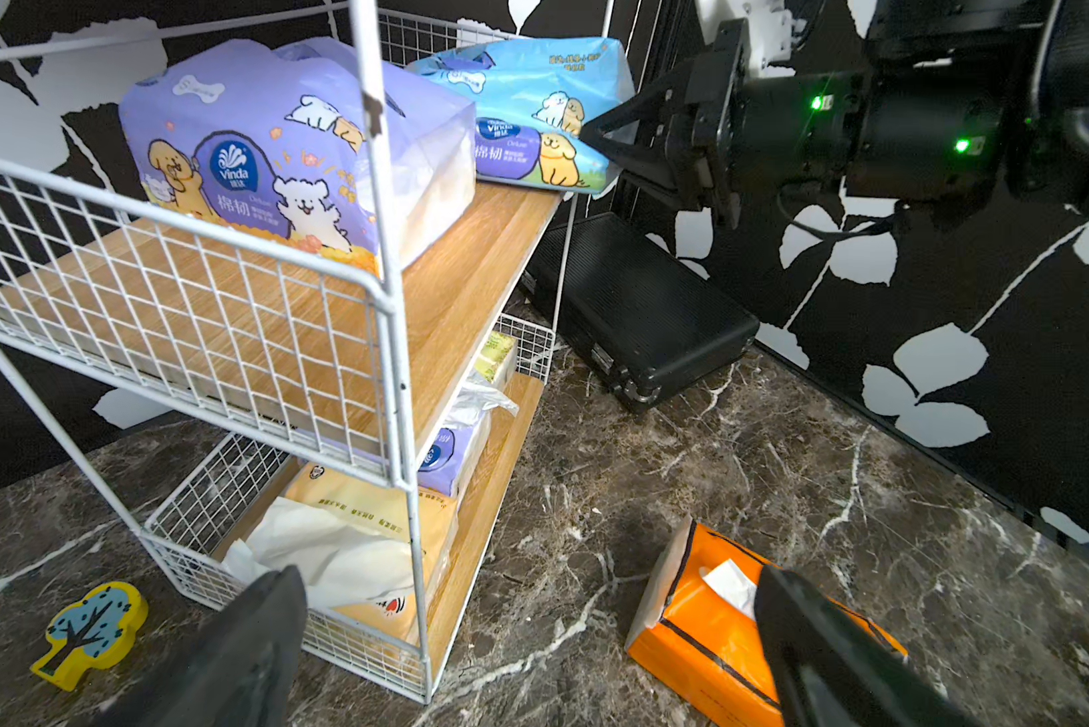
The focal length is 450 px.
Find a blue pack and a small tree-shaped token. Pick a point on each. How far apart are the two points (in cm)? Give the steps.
Blue pack: pixel (538, 84), depth ~ 28.5 cm
Small tree-shaped token: pixel (92, 630), depth ~ 29.3 cm
Difference in the image plane ~ 44.0 cm
Depth difference = 29.3 - 28.5 = 0.8 cm
Total distance = sqrt(difference in the image plane**2 + depth difference**2) = sqrt(44.0**2 + 0.8**2) = 44.0 cm
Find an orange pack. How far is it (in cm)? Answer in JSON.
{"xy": [693, 639], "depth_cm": 29.3}
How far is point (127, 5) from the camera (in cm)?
30.1
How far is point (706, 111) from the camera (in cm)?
22.2
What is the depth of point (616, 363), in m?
0.511
